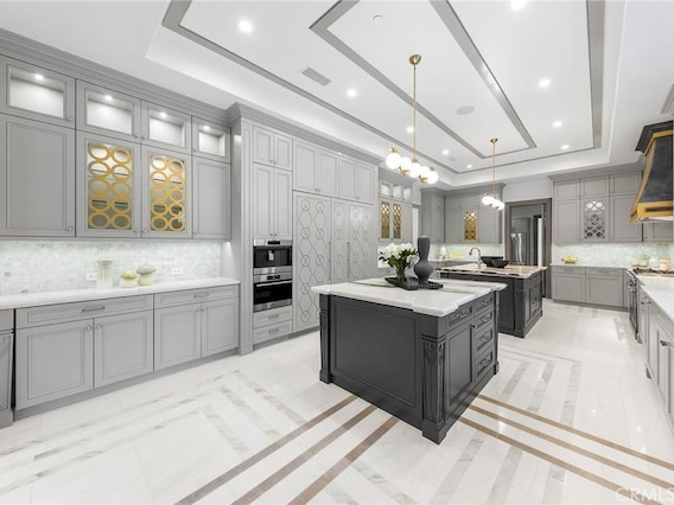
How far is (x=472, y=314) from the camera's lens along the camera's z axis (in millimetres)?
2476

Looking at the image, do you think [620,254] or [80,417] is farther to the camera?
[620,254]

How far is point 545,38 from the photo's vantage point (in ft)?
8.65

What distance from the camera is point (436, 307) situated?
190 centimetres

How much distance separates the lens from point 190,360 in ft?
10.9

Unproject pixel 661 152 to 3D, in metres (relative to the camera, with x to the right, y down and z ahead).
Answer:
(4.03, -1.24, 3.52)

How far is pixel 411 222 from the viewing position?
6.82 m

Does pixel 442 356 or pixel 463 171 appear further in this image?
pixel 463 171

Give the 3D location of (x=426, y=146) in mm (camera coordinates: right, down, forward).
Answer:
(1740, -2047, 5661)

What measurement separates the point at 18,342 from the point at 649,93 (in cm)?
610

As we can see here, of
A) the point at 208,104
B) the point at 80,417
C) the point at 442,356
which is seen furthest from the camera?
the point at 208,104

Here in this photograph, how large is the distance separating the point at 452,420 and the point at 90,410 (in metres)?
2.92

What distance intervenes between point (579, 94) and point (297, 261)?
13.8 feet

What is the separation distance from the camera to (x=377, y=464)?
1852 millimetres

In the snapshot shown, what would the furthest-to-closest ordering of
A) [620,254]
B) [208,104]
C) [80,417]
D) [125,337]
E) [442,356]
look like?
[620,254]
[208,104]
[125,337]
[80,417]
[442,356]

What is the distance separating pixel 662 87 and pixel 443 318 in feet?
10.7

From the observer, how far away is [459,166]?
694cm

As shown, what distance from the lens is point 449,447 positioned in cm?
197

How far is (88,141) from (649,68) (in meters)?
5.08

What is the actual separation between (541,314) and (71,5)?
6.97 meters

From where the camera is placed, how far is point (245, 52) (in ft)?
9.74

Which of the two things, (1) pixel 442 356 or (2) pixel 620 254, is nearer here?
(1) pixel 442 356

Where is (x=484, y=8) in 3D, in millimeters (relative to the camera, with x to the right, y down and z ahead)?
(1187, -1950, 2330)
